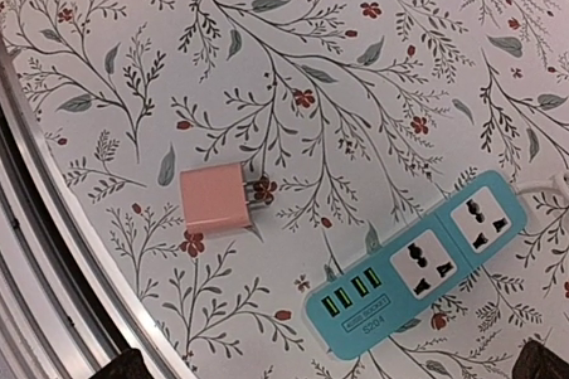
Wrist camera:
Question: To push the teal power strip off the farther of the photo's left and right edges, which side of it do I poke, left or right?
1: left
2: right
Answer: 2

Question: Which edge of the photo, left or right, is the teal power strip nearer to?
1: left
2: right
Answer: 2

